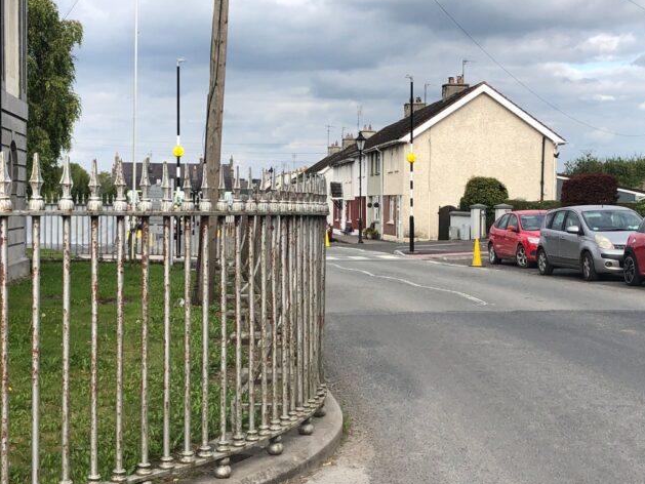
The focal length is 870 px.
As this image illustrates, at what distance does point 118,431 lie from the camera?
167 inches

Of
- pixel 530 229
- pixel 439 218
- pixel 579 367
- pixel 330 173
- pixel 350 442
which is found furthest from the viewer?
pixel 330 173

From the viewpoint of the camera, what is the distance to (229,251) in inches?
239

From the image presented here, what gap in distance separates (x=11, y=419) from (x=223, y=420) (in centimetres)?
197

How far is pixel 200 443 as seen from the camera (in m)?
5.24

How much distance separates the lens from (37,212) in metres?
3.78

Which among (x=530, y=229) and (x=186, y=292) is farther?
(x=530, y=229)

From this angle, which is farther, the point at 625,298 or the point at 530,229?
the point at 530,229

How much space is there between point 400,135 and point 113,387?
4323 cm

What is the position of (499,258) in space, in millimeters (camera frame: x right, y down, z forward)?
(5280, 503, 25819)

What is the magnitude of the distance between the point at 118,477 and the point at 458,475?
2.13 m

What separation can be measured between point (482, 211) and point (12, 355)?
35.0 meters

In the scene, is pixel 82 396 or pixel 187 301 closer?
pixel 187 301

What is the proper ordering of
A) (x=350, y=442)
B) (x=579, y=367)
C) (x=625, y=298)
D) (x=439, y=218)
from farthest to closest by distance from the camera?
(x=439, y=218) > (x=625, y=298) > (x=579, y=367) > (x=350, y=442)

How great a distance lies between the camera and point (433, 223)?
157ft

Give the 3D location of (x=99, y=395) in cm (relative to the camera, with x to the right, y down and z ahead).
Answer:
(-174, 120, 680)

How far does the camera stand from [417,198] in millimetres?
47522

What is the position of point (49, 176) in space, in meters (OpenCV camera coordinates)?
(-12.60, -3.01, 40.12)

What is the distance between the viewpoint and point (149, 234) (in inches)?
173

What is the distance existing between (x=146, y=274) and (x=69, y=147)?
3867 centimetres

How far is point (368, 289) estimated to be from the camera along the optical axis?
17.2 meters

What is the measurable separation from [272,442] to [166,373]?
1092mm

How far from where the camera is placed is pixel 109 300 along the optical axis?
526 inches
